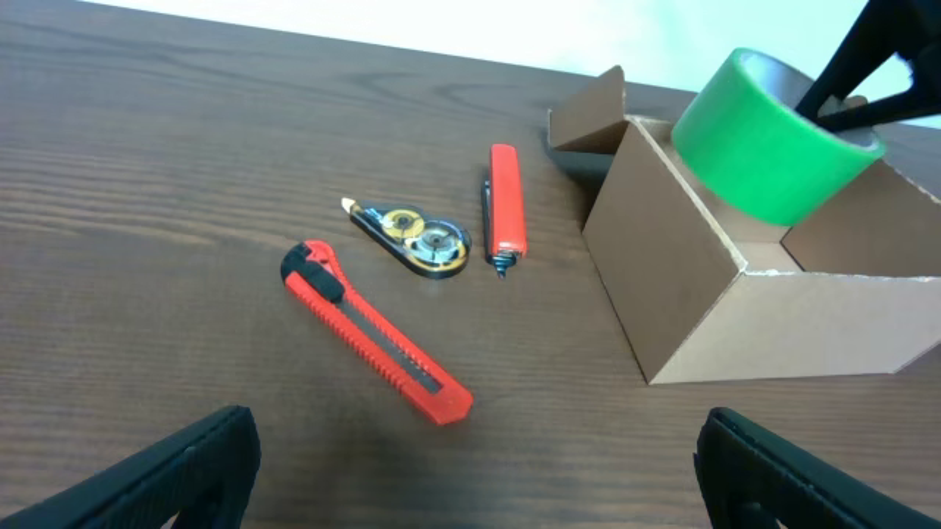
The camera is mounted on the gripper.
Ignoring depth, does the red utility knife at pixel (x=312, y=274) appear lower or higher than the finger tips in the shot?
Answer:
higher
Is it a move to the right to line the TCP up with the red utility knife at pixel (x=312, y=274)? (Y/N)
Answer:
N
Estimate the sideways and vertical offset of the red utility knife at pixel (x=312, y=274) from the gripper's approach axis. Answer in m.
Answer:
0.094 m to the left, then 0.054 m down
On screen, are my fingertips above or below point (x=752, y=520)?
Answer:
above
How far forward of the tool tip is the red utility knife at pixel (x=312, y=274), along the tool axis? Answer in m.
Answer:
0.176 m
